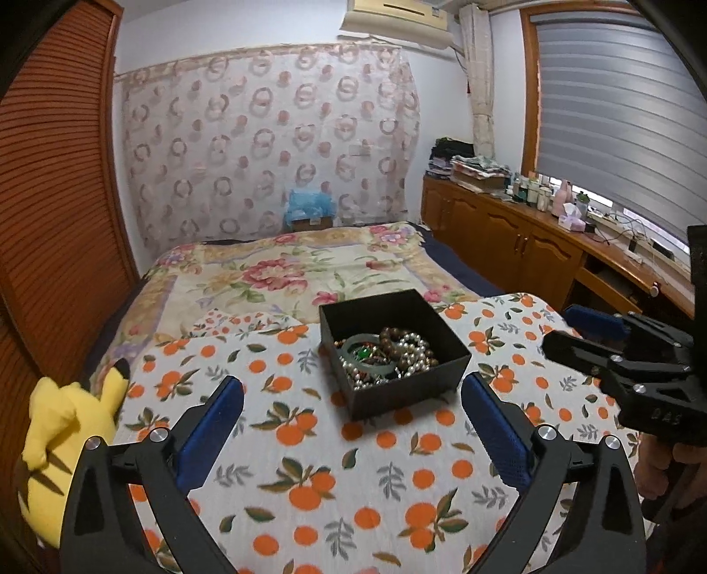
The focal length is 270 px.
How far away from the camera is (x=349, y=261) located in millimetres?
1177

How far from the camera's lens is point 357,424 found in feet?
0.816

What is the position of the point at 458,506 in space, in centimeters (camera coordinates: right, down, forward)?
(9.1, 17.8, 17.3)

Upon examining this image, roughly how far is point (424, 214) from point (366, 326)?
2.171 m

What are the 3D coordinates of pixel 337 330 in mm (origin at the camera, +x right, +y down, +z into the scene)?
(-19, 36, 331)

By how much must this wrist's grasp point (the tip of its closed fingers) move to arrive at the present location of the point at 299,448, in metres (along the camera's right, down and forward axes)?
(-0.050, 0.103, 0.094)

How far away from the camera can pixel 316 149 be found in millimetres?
1795

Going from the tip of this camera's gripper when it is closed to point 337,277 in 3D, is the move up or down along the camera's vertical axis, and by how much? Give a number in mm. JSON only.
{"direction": "up", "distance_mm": 123}

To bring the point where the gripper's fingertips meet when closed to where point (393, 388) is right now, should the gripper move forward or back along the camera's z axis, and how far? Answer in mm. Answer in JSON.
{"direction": "forward", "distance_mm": 102}

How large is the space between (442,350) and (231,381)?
25.1 centimetres

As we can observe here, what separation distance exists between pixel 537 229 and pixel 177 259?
1850 mm

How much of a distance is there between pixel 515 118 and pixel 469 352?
2.115 m

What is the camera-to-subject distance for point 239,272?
3.609 ft

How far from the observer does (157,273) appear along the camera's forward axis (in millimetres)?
1011

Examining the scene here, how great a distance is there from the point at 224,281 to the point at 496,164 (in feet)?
6.057

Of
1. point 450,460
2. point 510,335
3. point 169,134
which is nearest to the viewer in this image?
point 450,460

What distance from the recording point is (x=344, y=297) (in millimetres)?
935

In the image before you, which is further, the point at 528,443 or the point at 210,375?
the point at 210,375

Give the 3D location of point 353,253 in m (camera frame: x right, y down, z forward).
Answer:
(0.002, -0.217, 1.246)

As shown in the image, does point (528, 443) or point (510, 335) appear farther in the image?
point (510, 335)

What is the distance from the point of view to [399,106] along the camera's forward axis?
171.2 centimetres

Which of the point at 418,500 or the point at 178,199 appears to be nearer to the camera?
the point at 418,500

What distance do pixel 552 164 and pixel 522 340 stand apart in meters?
1.798

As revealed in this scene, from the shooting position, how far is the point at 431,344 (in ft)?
1.046

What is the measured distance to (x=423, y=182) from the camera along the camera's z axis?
7.079ft

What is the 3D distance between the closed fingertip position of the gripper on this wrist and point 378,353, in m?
0.187

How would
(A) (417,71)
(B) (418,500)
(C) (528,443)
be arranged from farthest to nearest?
(A) (417,71) > (B) (418,500) > (C) (528,443)
